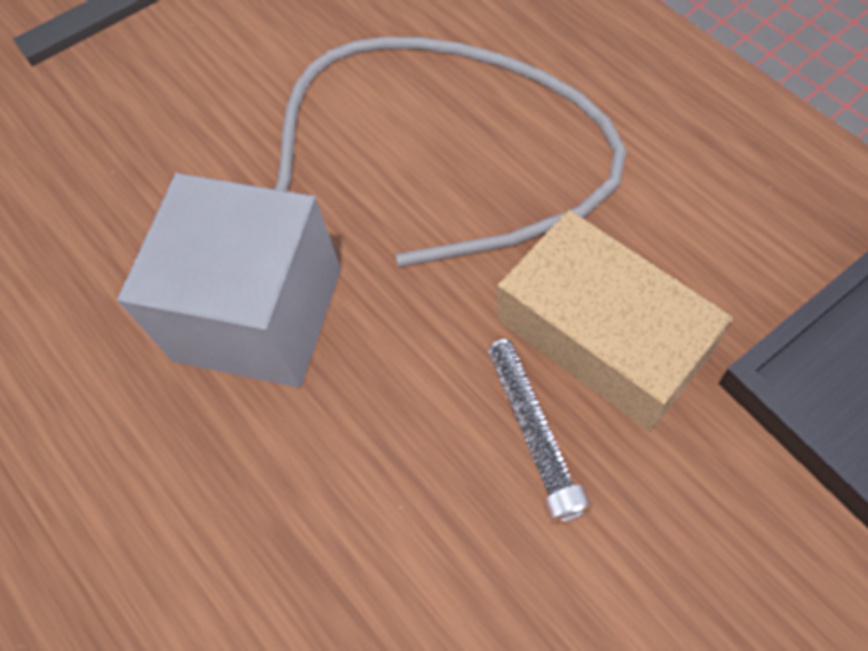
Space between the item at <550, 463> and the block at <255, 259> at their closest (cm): 7
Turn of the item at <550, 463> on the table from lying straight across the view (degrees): 71
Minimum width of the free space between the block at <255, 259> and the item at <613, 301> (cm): 7
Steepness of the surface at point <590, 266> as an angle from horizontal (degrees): 0
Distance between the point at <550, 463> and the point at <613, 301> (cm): 6
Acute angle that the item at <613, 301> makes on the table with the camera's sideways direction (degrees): 41
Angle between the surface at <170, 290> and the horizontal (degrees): 0
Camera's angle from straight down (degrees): 26
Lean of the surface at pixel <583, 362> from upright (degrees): 0
